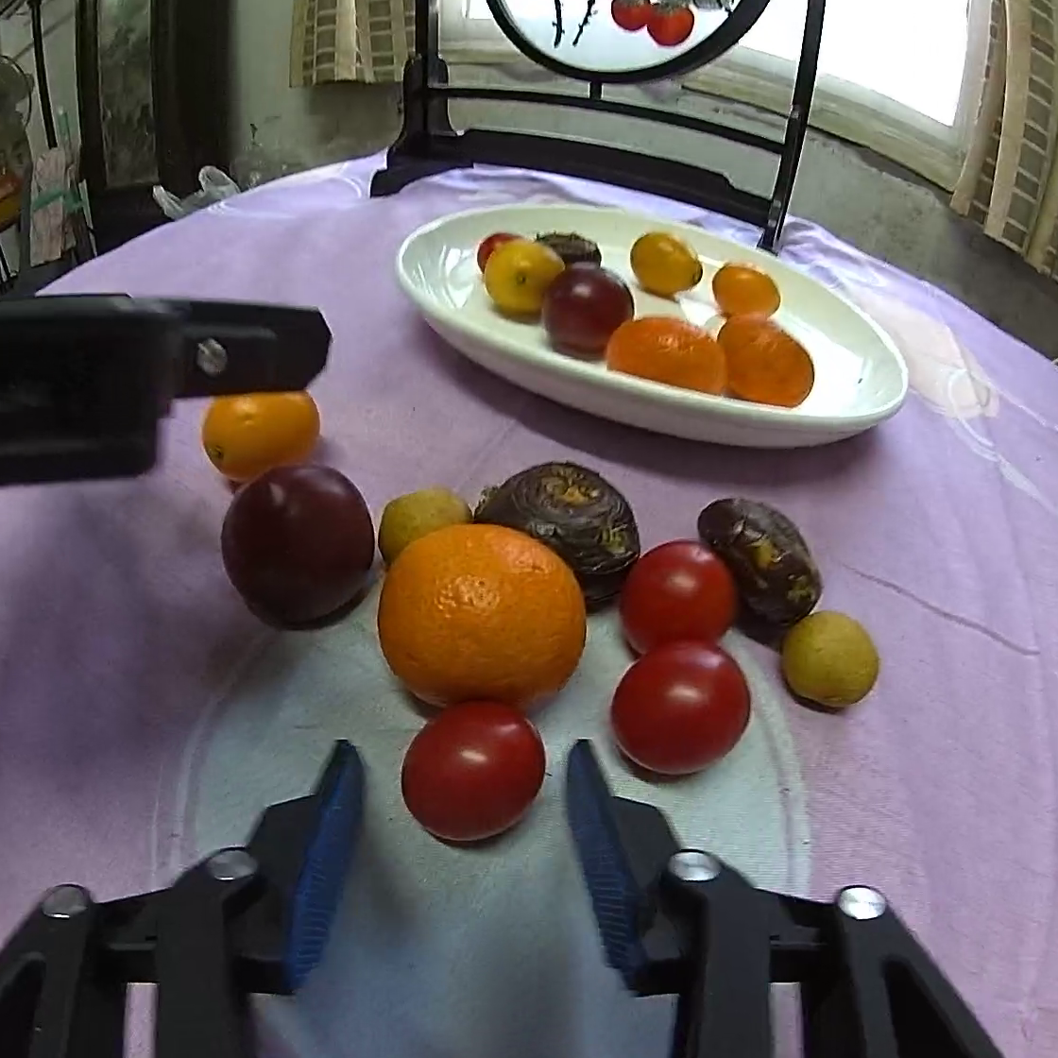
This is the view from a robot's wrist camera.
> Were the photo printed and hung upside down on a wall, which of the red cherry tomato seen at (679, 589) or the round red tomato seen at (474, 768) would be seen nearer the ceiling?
The round red tomato.
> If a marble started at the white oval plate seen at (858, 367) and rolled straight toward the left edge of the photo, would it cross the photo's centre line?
Yes.
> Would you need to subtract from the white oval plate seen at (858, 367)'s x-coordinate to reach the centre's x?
Yes.
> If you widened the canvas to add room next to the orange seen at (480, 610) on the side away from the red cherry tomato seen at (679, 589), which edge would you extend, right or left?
Left.
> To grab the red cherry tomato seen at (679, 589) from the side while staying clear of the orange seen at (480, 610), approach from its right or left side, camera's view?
Right.
